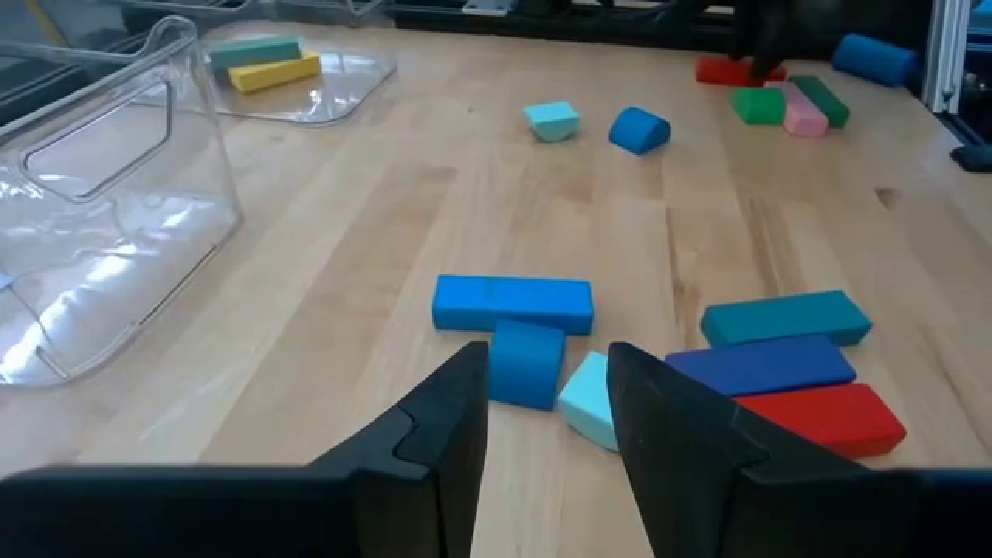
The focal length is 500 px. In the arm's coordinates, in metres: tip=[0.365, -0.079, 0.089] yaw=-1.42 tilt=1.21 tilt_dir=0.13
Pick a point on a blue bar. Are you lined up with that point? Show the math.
Blue bar: pixel (512, 303)
Where the gripper would land, going straight down: (517, 549)
Gap right in the image ≈ -0.002 m
Gap up in the image ≈ 0.101 m
Image right, in the arm's axes = (cos(yaw), sin(yaw)) = (cos(-1.42), sin(-1.42)) = (0.150, -0.989)
Image up, in the arm's axes = (-sin(yaw), cos(yaw)) = (0.989, 0.150)
Move = gap right × image right + gap up × image up = -0.002 × (0.150, -0.989) + 0.101 × (0.989, 0.150) = (0.100, 0.017) m
Goal = tip + move = (0.365, -0.079) + (0.100, 0.017) = (0.465, -0.062) m
Distance to move = √(0.100² + 0.017²) = 0.101 m
Lined up (within 0.02 m)? 0.101 ≥ 0.02, so no
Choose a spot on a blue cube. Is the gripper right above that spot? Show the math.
Blue cube: pixel (527, 361)
Where the gripper would land, going straight down: (517, 549)
Gap right in the image ≈ 0.004 m
Gap up in the image ≈ 0.065 m
Image right, in the arm's axes = (cos(yaw), sin(yaw)) = (cos(-1.42), sin(-1.42)) = (0.150, -0.989)
Image up, in the arm's axes = (-sin(yaw), cos(yaw)) = (0.989, 0.150)
Move = gap right × image right + gap up × image up = 0.004 × (0.150, -0.989) + 0.065 × (0.989, 0.150) = (0.065, 0.006) m
Goal = tip + move = (0.365, -0.079) + (0.065, 0.006) = (0.430, -0.073) m
Distance to move = √(0.065² + 0.006²) = 0.065 m
Lined up (within 0.02 m)? 0.065 ≥ 0.02, so no
